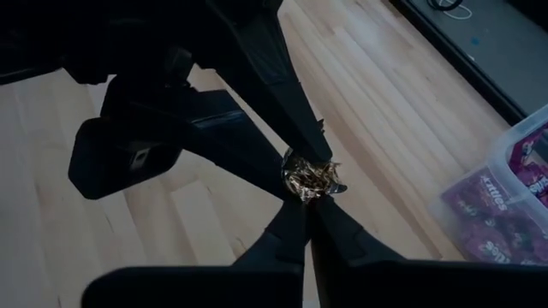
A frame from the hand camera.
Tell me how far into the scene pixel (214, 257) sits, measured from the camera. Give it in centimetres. In this image, the depth of pixel (214, 257) is roughly 32.9cm.
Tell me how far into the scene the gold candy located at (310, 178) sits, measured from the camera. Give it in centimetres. In this image, the depth of the gold candy located at (310, 178) is roughly 10.5cm.
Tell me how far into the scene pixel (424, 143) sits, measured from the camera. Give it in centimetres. In this image, the depth of pixel (424, 143) is roughly 42.0cm.
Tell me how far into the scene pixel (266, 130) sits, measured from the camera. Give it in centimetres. In this image, the depth of pixel (266, 130) is roughly 40.0cm.
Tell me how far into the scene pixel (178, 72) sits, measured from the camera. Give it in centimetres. In this image, the depth of pixel (178, 72) is roughly 12.7cm.
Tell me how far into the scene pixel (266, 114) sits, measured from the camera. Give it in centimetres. In this image, the depth of pixel (266, 114) is roughly 10.3cm.
